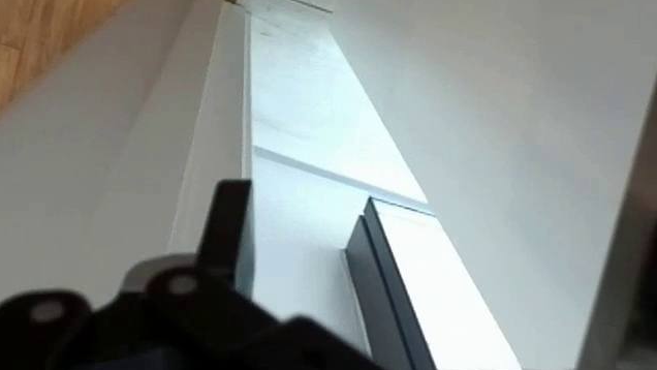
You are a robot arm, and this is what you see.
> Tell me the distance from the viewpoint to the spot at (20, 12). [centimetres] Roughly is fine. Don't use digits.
one hundred six centimetres
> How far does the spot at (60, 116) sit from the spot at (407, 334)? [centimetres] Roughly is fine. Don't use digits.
thirty-eight centimetres
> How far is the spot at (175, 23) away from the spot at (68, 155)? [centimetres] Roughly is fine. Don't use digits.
forty-one centimetres
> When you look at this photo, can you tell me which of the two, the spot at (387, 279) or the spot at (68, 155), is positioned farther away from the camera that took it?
the spot at (387, 279)
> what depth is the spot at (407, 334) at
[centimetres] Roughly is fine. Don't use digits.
sixty-nine centimetres
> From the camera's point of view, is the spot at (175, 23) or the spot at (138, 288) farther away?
the spot at (175, 23)
